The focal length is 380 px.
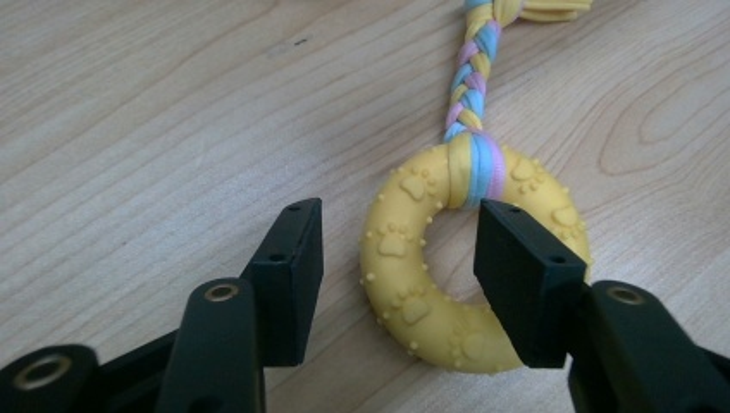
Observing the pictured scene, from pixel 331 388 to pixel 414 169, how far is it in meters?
0.07

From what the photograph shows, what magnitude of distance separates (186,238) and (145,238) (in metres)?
0.01

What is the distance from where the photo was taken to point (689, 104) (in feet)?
0.48

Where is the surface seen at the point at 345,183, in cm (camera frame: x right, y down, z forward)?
(-0.7, -0.8, 13.2)

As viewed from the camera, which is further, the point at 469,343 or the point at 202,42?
the point at 202,42

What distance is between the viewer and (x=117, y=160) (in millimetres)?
129

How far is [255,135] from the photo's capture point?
134 millimetres

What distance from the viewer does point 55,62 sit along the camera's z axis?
0.451 ft

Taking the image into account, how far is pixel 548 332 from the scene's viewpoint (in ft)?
0.23

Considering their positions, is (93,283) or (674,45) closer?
(93,283)

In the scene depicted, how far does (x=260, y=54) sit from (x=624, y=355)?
14.3 centimetres

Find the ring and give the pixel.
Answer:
[469,279]

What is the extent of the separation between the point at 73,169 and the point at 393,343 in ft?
0.41

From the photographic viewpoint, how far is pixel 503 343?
0.09 m

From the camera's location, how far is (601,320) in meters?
0.06

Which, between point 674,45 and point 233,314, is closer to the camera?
point 233,314

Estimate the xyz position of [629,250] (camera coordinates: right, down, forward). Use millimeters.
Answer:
(93, 15, 131)

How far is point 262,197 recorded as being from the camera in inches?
5.07
